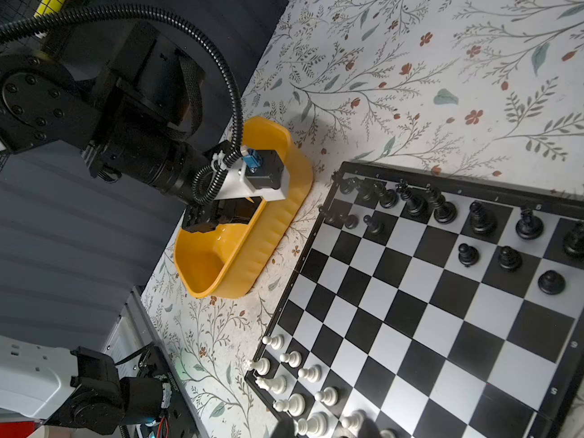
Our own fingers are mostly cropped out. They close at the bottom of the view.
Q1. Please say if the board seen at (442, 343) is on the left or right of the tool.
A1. right

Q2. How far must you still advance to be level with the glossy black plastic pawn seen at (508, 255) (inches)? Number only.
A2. 5.4

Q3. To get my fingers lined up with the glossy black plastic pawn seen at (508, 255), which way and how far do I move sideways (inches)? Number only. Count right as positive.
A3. 5.3

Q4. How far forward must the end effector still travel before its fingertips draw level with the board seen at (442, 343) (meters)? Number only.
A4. 0.132

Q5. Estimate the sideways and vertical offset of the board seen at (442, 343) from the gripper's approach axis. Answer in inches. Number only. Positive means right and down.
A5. 3.8, 3.2

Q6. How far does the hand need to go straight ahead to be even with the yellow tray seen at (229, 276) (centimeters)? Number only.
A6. 28.4

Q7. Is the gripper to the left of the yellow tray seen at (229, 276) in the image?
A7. no

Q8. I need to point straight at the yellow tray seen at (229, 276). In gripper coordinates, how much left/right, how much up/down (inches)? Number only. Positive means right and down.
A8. -4.8, 4.1

